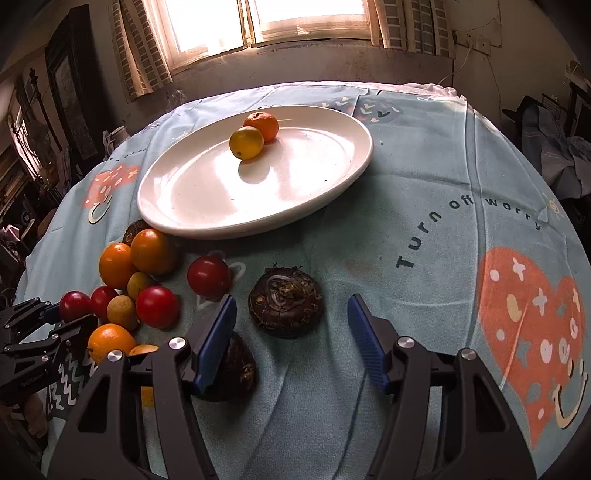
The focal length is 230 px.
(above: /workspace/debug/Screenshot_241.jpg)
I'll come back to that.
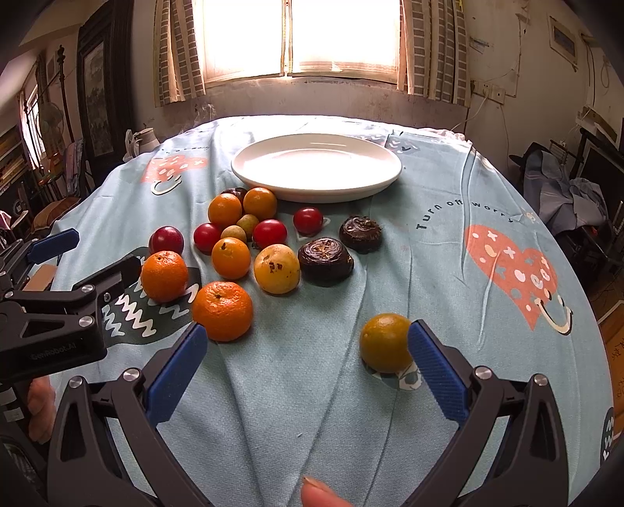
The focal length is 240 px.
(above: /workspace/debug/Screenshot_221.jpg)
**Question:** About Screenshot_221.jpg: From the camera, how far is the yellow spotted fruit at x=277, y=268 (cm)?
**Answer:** Its depth is about 17.3 centimetres.

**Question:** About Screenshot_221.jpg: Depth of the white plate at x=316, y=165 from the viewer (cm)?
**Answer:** About 37.0 centimetres.

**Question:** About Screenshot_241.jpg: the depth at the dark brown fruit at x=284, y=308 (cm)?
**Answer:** Its depth is about 11.5 centimetres.

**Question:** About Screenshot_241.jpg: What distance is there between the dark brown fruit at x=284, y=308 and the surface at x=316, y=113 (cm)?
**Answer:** They're about 25.9 centimetres apart.

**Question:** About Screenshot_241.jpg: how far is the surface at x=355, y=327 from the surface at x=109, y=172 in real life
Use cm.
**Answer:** Looks like 50.8 centimetres.

